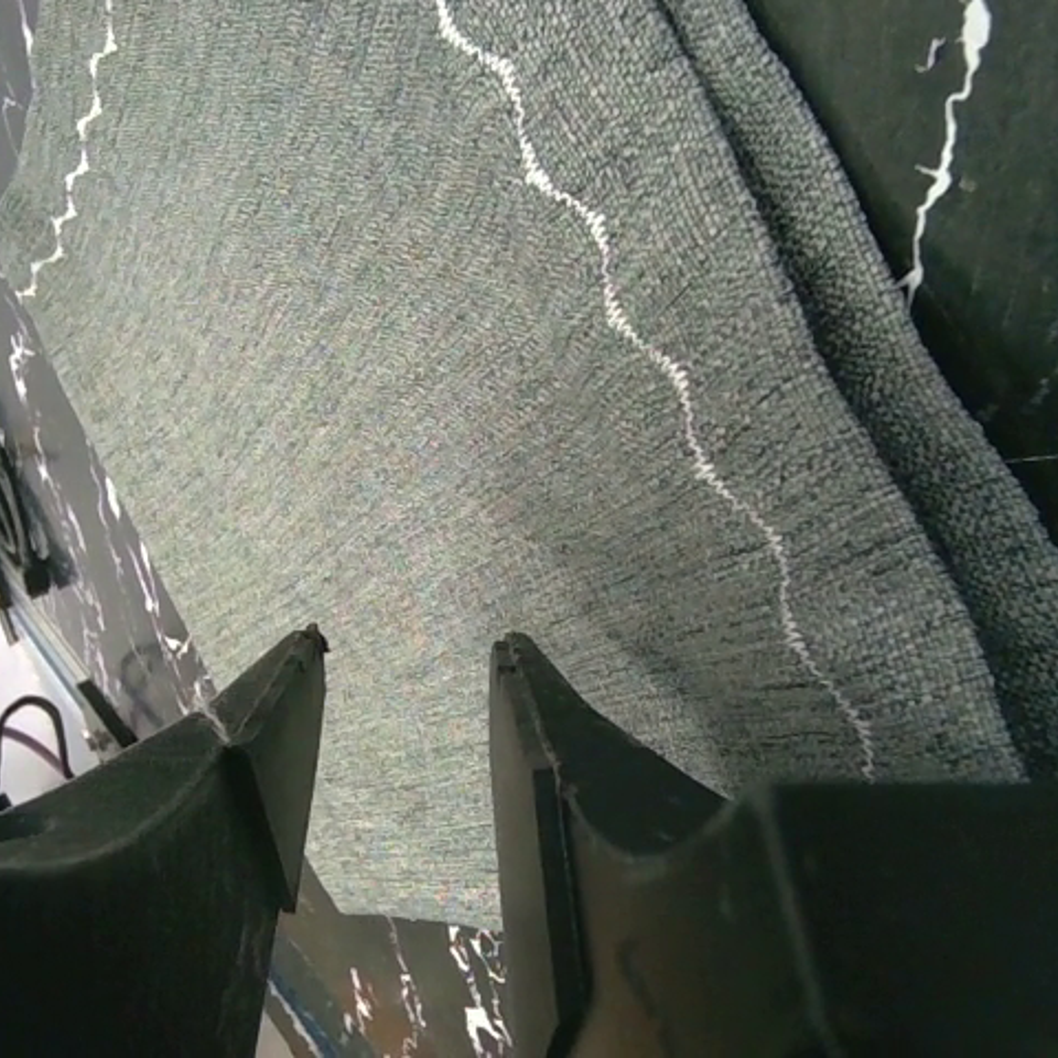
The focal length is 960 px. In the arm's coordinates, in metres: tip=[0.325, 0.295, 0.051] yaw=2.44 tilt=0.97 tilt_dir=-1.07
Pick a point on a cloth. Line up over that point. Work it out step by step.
Cloth: at (503, 384)
Where the gripper would land: (546, 582)
Error right in the image ≈ -0.011 m
Error up in the image ≈ 0.034 m
Image right, in the arm's axes = (cos(yaw), sin(yaw)) = (cos(2.44), sin(2.44)) = (-0.764, 0.645)
Image up, in the arm's axes = (-sin(yaw), cos(yaw)) = (-0.645, -0.764)
Move = error right · image right + error up · image up = -0.011 · (-0.764, 0.645) + 0.034 · (-0.645, -0.764) = (-0.014, -0.033) m
New position = tip + move = (0.325, 0.295) + (-0.014, -0.033) = (0.311, 0.262) m
Distance to move = √((-0.014)² + (-0.033)²) = 0.036 m
Lined up already (within 0.02 m)? 0.036 ≥ 0.02, so no
